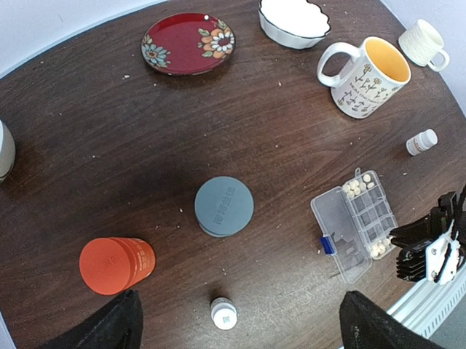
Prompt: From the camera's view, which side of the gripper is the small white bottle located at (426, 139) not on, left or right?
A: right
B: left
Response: B

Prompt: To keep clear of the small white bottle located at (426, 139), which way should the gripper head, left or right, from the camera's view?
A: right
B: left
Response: B

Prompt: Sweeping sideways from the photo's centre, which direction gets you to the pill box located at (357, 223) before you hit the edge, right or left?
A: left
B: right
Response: B

